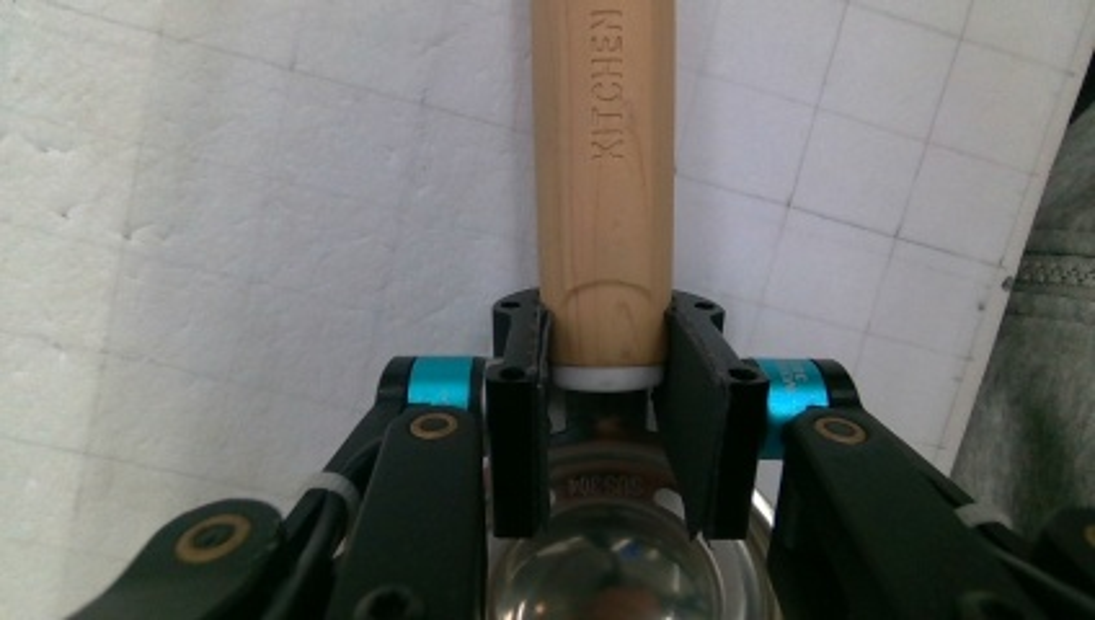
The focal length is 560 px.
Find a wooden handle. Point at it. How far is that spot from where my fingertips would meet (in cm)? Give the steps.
Where the fingertips would meet: pixel (595, 347), depth ≈ 11.4 cm
Wooden handle: pixel (603, 40), depth ≈ 7.6 cm
Ahead = object depth − fingertip depth = 7.6 − 11.4 = -3.8 cm
Right of the fingertips ≈ -0.2 cm
Down from the fingertips ≈ -4.4 cm
Distance = √(ahead² + right² + down²) = √((-3.8)² + (-0.2)² + (-4.4)²) = 5.8 cm
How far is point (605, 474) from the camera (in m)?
0.084
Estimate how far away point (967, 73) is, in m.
0.109
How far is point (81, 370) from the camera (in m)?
0.104
